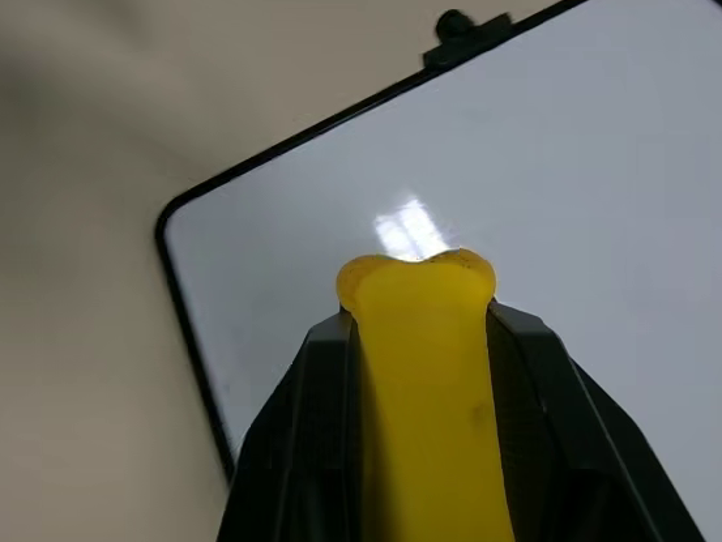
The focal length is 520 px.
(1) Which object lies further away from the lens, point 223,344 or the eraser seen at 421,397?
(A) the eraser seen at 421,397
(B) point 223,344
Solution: (B)
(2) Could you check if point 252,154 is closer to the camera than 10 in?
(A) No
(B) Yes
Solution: (B)
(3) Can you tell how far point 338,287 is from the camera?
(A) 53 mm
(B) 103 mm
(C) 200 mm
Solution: (B)
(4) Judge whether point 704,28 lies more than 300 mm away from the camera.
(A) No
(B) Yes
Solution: (A)
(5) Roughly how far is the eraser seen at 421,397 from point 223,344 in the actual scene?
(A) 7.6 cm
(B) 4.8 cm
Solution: (A)
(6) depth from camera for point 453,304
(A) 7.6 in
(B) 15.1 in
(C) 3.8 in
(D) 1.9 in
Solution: (C)
